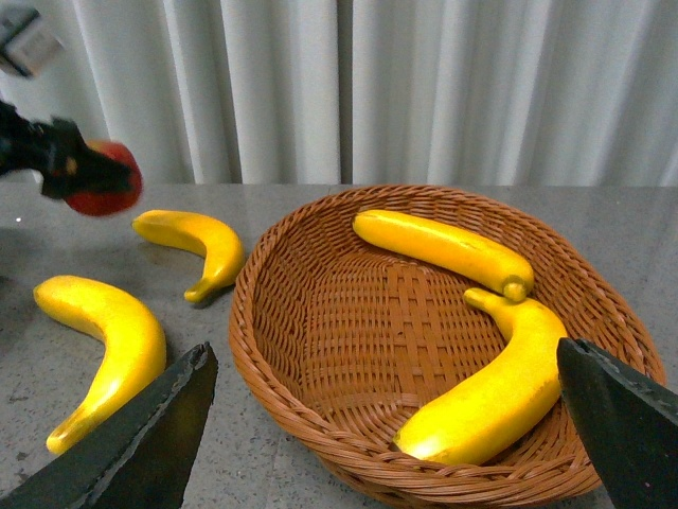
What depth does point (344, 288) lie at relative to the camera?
38.7 centimetres

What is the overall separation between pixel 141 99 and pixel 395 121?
381 mm

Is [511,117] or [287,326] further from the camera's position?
[511,117]

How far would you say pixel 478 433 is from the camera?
0.210 meters

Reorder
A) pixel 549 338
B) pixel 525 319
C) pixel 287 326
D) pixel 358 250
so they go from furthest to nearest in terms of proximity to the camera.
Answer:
pixel 358 250 → pixel 287 326 → pixel 525 319 → pixel 549 338

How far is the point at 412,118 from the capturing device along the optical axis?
2.104 ft

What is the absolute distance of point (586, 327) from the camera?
0.289 meters

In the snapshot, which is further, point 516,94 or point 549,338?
point 516,94

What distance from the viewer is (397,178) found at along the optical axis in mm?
697

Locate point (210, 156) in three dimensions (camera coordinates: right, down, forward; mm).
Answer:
(-200, -160, 652)

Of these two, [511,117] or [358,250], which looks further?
[511,117]

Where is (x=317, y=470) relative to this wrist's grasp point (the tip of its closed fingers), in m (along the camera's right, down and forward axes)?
(-0.021, 0.099, 0.143)

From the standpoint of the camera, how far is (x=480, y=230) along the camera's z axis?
1.379ft

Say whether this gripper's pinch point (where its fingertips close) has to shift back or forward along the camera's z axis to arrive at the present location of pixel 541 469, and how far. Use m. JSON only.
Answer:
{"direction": "forward", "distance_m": 0.072}

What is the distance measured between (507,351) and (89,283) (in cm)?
33.6

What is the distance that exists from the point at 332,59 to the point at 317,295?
364 mm

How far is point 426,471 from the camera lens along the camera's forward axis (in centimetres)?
17.4

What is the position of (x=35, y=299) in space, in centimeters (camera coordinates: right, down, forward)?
(-26.5, 3.5, 36.4)

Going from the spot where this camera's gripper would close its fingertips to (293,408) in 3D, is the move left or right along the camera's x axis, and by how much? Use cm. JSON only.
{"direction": "left", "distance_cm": 2.9}

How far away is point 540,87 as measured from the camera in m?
0.589

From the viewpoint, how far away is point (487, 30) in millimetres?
573

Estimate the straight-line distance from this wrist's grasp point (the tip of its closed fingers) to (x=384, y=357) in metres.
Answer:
0.215

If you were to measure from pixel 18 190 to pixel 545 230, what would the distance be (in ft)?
2.442

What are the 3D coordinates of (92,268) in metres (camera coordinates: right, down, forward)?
(-0.261, 0.010, 0.443)

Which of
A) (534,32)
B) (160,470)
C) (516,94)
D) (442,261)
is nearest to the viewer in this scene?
(160,470)

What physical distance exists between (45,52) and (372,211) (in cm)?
30.0

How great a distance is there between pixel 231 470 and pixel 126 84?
1.883 feet
